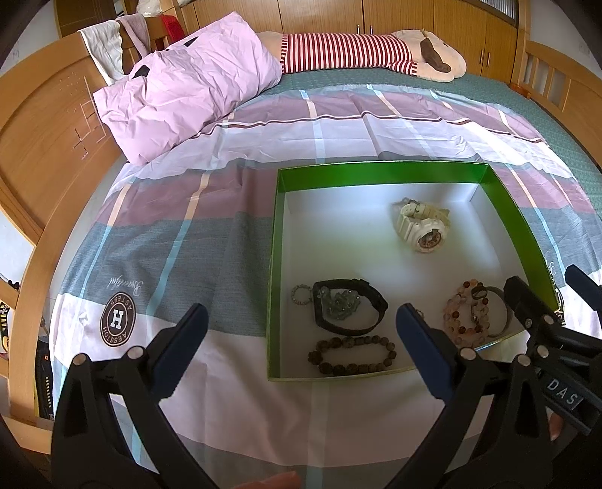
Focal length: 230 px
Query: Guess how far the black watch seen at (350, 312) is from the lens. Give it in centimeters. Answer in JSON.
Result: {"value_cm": 21.5}
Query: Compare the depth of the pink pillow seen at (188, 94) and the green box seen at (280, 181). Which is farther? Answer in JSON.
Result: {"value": "pink pillow"}
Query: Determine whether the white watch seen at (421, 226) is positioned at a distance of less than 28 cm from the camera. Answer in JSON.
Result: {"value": true}
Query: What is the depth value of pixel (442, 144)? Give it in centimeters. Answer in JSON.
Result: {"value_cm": 36.6}
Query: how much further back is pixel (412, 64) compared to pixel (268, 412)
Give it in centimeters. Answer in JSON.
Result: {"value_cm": 45.2}
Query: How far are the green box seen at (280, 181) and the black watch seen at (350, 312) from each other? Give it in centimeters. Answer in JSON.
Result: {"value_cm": 15.3}
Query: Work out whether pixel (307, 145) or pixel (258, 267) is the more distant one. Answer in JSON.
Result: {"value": "pixel (307, 145)"}
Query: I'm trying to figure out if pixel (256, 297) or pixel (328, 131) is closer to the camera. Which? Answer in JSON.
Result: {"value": "pixel (256, 297)"}
